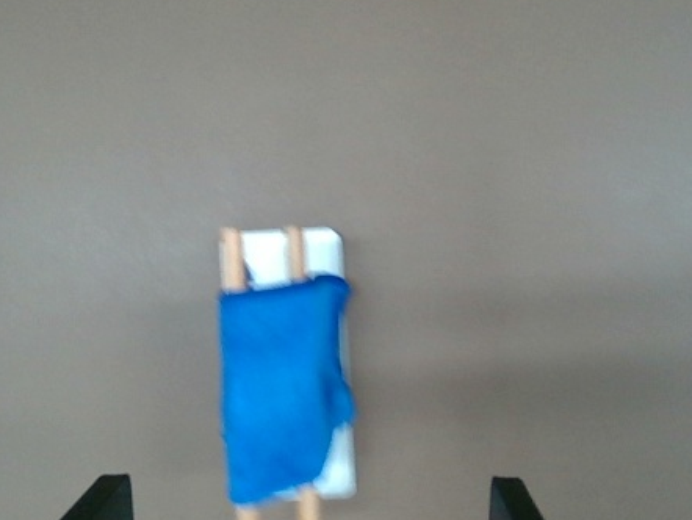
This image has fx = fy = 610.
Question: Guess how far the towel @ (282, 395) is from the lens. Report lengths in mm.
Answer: Depth: 434 millimetres.

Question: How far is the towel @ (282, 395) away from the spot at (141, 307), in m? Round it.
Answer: Estimated: 0.20 metres.

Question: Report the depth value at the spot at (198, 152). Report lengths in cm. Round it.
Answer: 56 centimetres from the camera.

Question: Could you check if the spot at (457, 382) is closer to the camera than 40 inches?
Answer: Yes

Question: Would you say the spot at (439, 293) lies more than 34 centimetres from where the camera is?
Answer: Yes

